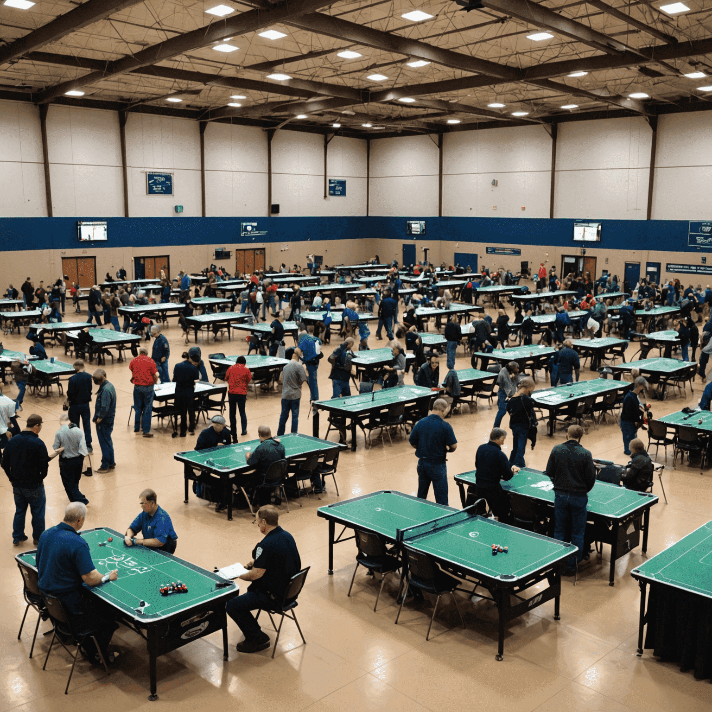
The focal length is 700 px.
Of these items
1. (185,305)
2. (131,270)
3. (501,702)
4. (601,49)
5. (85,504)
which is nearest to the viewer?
(501,702)

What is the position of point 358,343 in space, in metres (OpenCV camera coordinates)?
(0.07, -0.39, 22.11)

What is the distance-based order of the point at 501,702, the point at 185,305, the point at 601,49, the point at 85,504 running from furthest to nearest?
1. the point at 185,305
2. the point at 601,49
3. the point at 85,504
4. the point at 501,702

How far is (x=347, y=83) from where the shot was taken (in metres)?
27.3

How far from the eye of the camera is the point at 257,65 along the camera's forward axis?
2392 cm

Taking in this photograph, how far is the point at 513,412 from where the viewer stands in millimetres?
10438

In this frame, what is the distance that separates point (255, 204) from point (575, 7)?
79.7 feet

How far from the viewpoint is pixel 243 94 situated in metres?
30.7

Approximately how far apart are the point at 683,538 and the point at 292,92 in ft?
79.9

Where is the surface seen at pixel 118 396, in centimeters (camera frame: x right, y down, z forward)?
(-530, 91, 1567)

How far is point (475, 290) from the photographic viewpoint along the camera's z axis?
29641mm

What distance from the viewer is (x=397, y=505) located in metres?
7.96

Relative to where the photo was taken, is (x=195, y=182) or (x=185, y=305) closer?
(x=185, y=305)

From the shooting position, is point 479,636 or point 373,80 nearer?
point 479,636

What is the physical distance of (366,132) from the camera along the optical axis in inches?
1727

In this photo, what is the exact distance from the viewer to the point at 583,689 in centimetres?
577

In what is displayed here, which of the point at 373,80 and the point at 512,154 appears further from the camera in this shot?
the point at 512,154

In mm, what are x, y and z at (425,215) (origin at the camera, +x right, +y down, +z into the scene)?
(4226, -8551, 42812)

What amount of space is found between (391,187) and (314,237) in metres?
6.04

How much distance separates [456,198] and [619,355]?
947 inches

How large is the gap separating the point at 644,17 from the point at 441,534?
654 inches

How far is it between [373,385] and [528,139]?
87.4ft

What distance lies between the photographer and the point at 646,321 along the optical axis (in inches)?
1037
